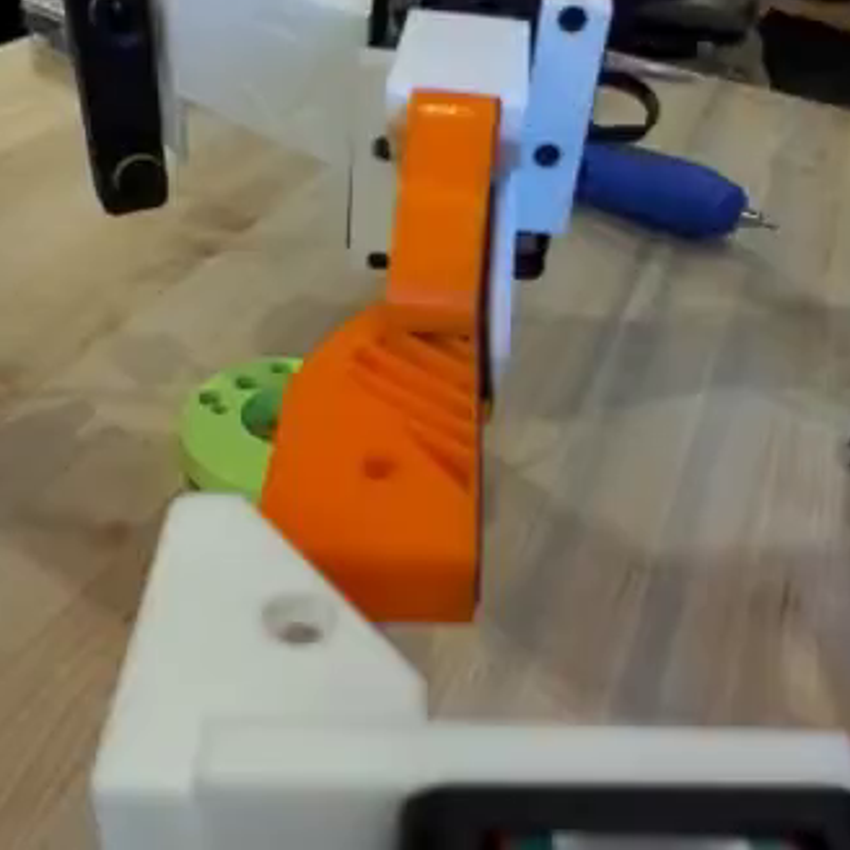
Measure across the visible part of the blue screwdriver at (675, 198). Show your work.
True size ≈ 4.9 cm
Edge pixels: (667, 234), (686, 159)
Apparent size = √((686 − 667)² + (234 − 159)²) = 77 px
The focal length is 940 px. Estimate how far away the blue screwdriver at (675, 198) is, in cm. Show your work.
Distance = focal length × true size / apparent size = 940 × 4.9 / 77 = 59.8 cm
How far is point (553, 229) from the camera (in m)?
0.284
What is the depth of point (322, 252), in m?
0.564
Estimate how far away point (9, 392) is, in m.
0.430
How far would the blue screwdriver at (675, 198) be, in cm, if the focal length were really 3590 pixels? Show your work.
Distance = focal length × true size / apparent size = 3590 × 4.9 / 77 = 228.5 cm
